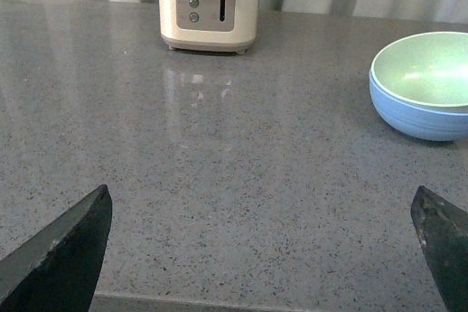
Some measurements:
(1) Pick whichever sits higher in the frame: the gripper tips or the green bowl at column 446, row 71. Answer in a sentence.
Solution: In the frame, the green bowl at column 446, row 71 appears higher than the gripper tips.
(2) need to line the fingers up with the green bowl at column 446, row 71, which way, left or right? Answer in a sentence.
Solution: In this image, the green bowl at column 446, row 71 sits on the gripper's right.
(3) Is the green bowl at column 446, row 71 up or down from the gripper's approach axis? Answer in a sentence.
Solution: In the end effector's frame, the vertical direction toward the green bowl at column 446, row 71 is down.
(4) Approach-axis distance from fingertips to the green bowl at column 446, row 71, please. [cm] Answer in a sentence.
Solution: The axial distance from the jaws to the green bowl at column 446, row 71 is 32.4 centimeters.
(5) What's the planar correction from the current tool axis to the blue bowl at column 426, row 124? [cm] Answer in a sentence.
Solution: In the gripper's frame, pointing the fingers straight at the blue bowl at column 426, row 124 calls for a shift of 19.1 centimeters to the right and 10.9 centimeters down.
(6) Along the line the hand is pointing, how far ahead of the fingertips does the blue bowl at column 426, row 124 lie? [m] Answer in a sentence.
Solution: Only counting the approach direction, the blue bowl at column 426, row 124 is forward of the fingertip plane by 0.228 meters.
